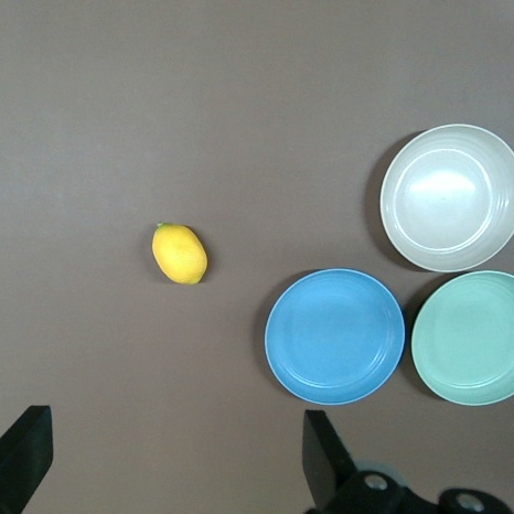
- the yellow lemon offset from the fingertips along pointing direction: 38.7 centimeters.
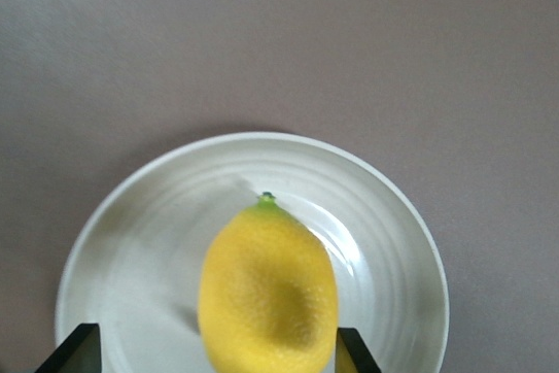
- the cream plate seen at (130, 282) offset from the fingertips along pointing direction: 4.4 centimeters.
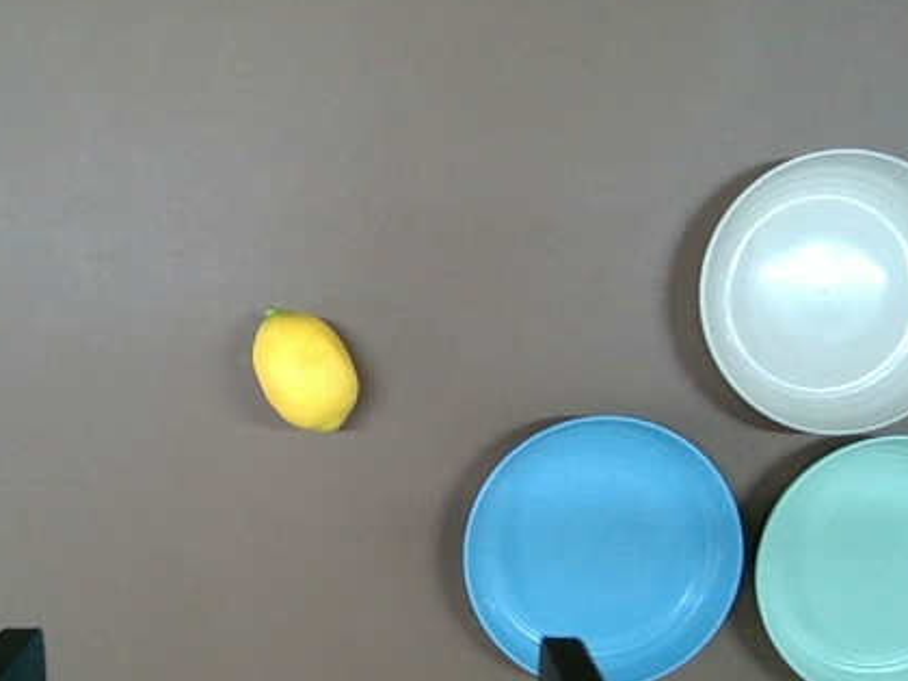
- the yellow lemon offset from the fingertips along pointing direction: 38.8 centimeters.
